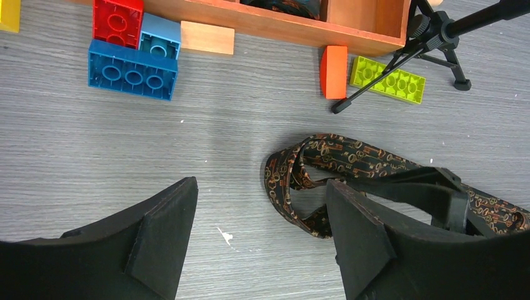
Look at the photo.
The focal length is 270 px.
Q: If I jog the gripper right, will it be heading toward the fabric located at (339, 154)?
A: Yes
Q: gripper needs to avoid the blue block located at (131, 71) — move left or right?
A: Right
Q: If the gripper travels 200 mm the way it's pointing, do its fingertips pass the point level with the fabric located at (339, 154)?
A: Yes
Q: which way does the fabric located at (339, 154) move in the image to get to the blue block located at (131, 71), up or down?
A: Up
